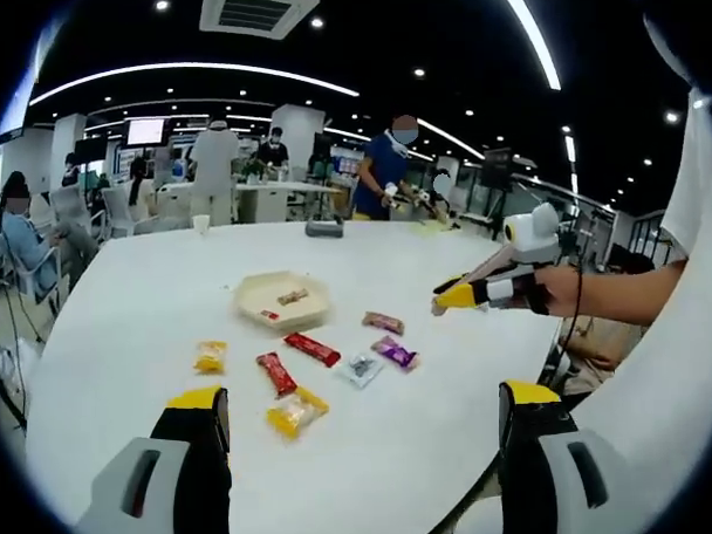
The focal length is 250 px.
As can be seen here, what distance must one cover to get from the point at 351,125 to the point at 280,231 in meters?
5.686

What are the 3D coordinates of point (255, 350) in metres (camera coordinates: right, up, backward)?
(-0.166, -0.138, -0.371)

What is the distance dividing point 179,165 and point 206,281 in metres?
5.350

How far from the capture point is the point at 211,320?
0.413 m

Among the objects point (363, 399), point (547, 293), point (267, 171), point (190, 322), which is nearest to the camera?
point (547, 293)

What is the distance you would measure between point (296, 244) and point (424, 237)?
769 mm

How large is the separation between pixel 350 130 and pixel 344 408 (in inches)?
254.03

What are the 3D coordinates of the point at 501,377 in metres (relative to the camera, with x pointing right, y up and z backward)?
(0.278, -0.209, -0.380)

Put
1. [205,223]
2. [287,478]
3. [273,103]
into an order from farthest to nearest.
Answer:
[273,103], [205,223], [287,478]

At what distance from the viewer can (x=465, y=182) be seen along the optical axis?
18.323 feet

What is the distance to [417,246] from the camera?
1.154 metres

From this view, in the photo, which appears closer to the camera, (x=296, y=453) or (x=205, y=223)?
(x=296, y=453)

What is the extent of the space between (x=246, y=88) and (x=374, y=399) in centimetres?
591.6

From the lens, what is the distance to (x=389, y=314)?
0.549m

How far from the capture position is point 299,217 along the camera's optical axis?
4.105m

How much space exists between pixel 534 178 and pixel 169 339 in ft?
22.452

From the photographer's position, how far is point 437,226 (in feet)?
5.945

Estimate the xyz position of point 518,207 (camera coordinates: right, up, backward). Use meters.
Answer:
(3.835, 1.426, -4.868)

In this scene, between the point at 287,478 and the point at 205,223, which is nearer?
the point at 287,478

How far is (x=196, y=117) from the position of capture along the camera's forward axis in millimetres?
4446

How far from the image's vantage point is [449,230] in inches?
69.81

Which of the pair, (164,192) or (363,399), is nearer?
(363,399)

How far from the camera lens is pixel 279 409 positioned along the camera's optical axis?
262 millimetres
